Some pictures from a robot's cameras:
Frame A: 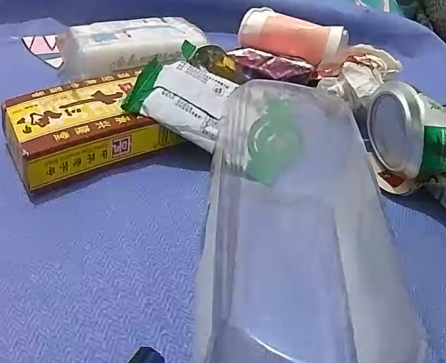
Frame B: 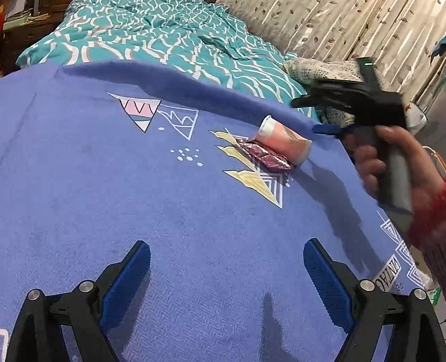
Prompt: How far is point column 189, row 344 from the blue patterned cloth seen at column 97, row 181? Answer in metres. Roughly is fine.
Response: 0.14m

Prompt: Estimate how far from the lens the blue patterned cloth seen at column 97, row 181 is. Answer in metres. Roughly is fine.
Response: 0.15m

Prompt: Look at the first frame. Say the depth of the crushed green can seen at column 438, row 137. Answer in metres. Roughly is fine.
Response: 0.20m

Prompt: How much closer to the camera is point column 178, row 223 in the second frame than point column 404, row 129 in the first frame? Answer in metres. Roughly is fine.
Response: 0.06m

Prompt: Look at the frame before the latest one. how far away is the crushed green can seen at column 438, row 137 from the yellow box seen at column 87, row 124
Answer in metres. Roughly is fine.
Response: 0.18m

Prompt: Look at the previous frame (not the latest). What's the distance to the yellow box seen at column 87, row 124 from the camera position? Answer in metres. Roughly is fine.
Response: 0.20m

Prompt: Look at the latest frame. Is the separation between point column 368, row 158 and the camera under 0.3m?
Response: yep

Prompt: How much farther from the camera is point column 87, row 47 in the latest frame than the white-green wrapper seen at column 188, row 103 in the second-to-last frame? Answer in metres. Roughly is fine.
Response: 0.07m

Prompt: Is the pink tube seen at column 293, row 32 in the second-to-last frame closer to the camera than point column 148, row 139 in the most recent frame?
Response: nope

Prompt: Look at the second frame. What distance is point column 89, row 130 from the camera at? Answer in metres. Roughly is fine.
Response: 0.19m

